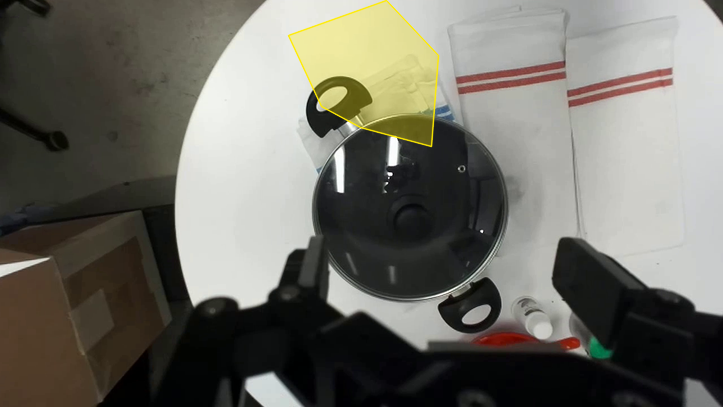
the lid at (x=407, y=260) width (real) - 9.9 inches
